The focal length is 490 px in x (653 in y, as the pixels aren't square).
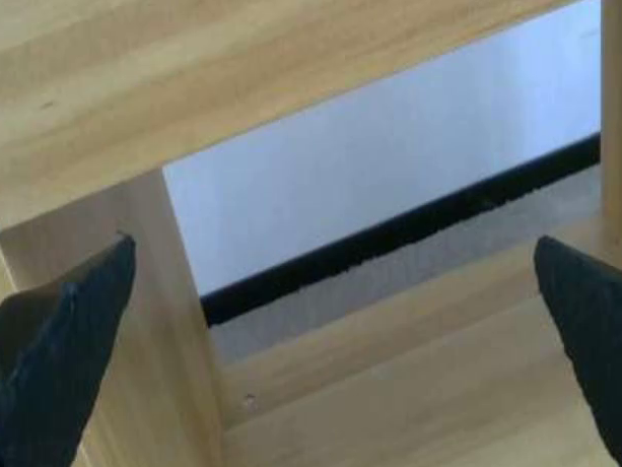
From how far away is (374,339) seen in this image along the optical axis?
606 millimetres

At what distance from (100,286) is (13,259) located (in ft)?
0.349

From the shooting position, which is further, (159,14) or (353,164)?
(353,164)

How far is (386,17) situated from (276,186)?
2.108 feet

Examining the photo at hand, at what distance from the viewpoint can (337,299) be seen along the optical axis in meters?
0.868

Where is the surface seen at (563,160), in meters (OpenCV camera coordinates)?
(0.474, -0.102, 0.942)

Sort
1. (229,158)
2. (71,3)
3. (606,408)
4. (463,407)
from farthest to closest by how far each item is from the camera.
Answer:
(229,158) → (463,407) → (71,3) → (606,408)

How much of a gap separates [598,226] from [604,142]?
82mm

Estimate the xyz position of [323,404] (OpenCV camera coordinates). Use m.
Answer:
(0.013, 0.142, 0.542)

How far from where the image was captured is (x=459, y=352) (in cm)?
55.7

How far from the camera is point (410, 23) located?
0.615 ft

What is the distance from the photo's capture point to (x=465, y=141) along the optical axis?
2.901 feet

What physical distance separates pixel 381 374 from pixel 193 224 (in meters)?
0.385

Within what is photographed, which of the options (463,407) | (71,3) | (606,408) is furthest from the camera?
(463,407)

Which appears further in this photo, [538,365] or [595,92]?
[595,92]

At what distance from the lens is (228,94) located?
18.1 cm

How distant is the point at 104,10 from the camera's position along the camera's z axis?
0.544ft

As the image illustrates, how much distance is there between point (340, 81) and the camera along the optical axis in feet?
0.617

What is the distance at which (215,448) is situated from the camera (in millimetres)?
489

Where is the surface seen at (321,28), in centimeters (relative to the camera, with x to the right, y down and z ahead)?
(0.3, -5.5, 18.1)

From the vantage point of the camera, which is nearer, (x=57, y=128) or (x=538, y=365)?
(x=57, y=128)

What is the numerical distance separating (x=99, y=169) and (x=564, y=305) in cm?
15.4

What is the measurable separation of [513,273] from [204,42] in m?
0.564
